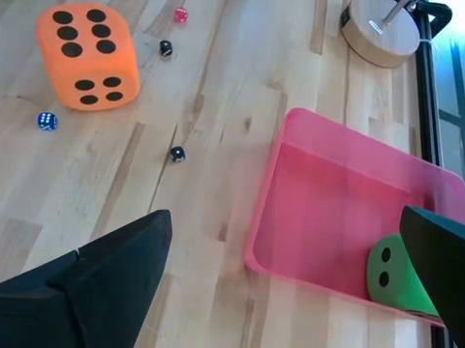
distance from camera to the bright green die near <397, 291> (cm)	32.6
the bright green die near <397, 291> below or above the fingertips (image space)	below
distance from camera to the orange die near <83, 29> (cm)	29.8
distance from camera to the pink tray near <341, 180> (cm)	42.7
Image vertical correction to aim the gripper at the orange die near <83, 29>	up
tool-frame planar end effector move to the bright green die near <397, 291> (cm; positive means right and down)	(+12.6, +17.4)
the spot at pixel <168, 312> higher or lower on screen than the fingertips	lower
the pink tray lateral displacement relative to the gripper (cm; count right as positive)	+9.2
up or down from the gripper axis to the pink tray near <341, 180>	down
